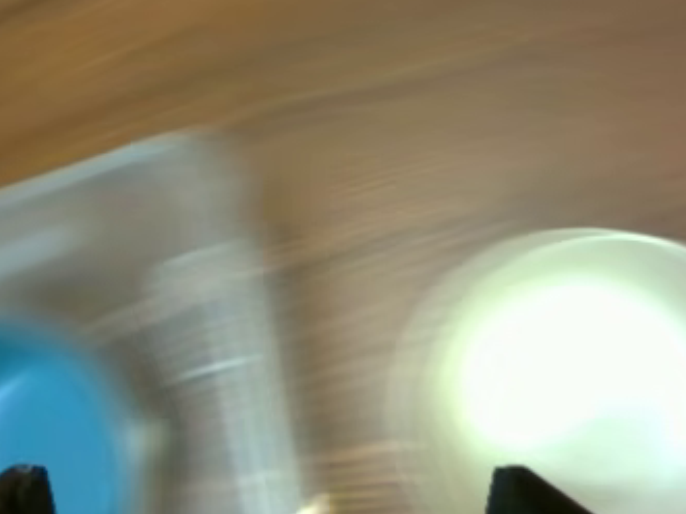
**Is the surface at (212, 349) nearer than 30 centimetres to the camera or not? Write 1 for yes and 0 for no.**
0

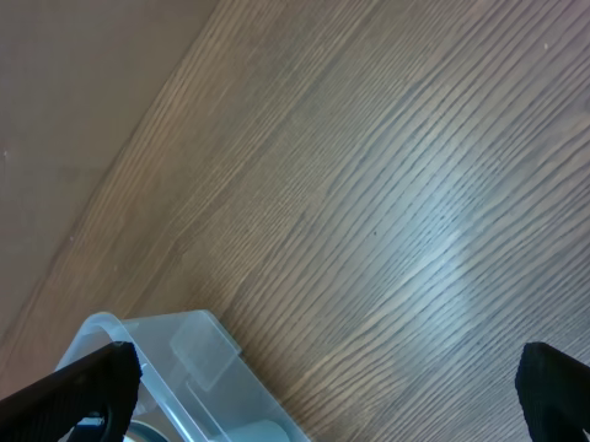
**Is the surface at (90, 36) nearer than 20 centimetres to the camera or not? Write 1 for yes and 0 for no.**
0

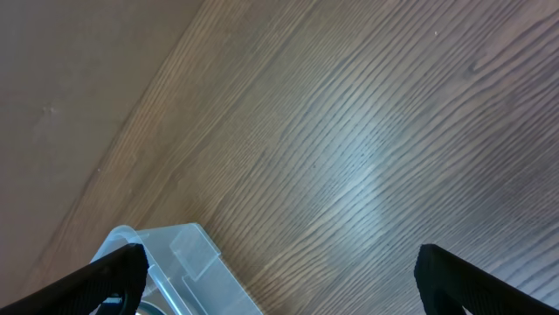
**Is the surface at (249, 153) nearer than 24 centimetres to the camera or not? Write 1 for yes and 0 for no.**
0

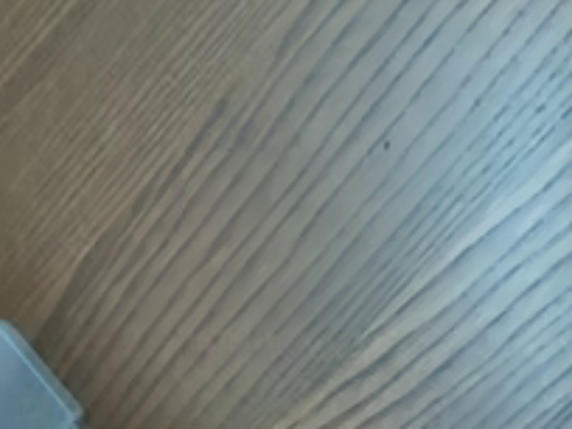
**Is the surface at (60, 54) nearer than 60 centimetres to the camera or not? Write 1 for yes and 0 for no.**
1

